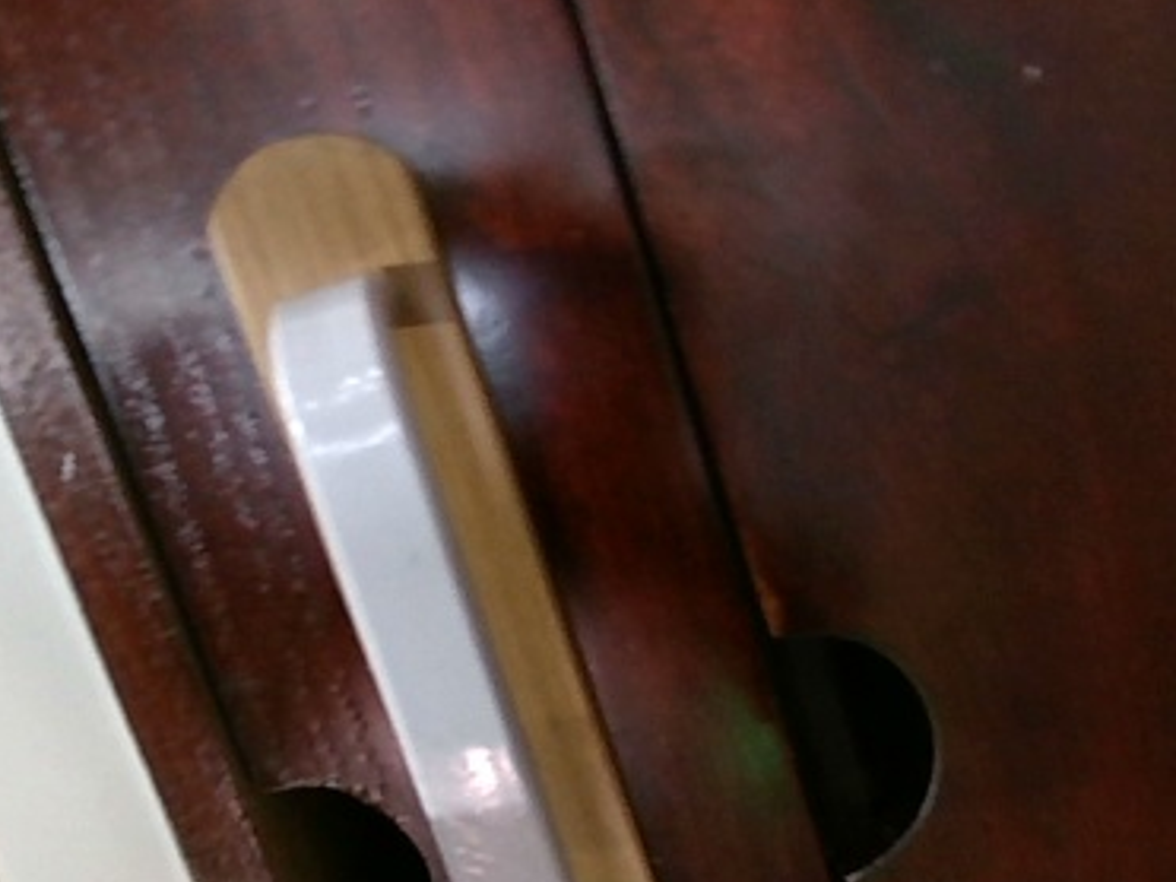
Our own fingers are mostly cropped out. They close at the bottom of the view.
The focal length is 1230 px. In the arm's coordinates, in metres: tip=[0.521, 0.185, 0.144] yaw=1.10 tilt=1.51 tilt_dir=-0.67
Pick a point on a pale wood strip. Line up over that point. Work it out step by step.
Pale wood strip: pixel (562, 731)
Where the gripper would land: (563, 846)
Error right in the picture ≈ -0.011 m
Error up in the picture ≈ -0.020 m, ignoring height (the point only appears above the landing spot because of the viewpoint)
Picture right, in the arm's axes = (cos(yaw), sin(yaw)) = (cos(1.10), sin(1.10)) = (0.454, 0.891)
Picture up, in the arm's axes = (-sin(yaw), cos(yaw)) = (-0.891, 0.454)
Move = error right · picture right + error up · picture up = -0.011 · (0.454, 0.891) + (-0.020) · (-0.891, 0.454) = (0.013, -0.019) m
Goal = tip + move = (0.521, 0.185) + (0.013, -0.019) = (0.534, 0.166) m
Distance to move = √(0.013² + (-0.019)²) = 0.023 m
Already lined up (within 0.02 m)? 0.023 ≥ 0.02, so no
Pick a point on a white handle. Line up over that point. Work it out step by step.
White handle: pixel (416, 667)
Where the gripper would land: (563, 846)
Error right in the picture ≈ -0.029 m
Error up in the picture ≈ 0.012 m
Picture right, in the arm's axes = (cos(yaw), sin(yaw)) = (cos(1.10), sin(1.10)) = (0.454, 0.891)
Picture up, in the arm's axes = (-sin(yaw), cos(yaw)) = (-0.891, 0.454)
Move = error right · picture right + error up · picture up = -0.029 · (0.454, 0.891) + 0.012 · (-0.891, 0.454) = (-0.024, -0.020) m
Goal = tip + move = (0.521, 0.185) + (-0.024, -0.020) = (0.497, 0.165) m
Distance to move = √((-0.024)² + (-0.020)²) = 0.031 m
Already lined up (within 0.02 m)? 0.031 ≥ 0.02, so no
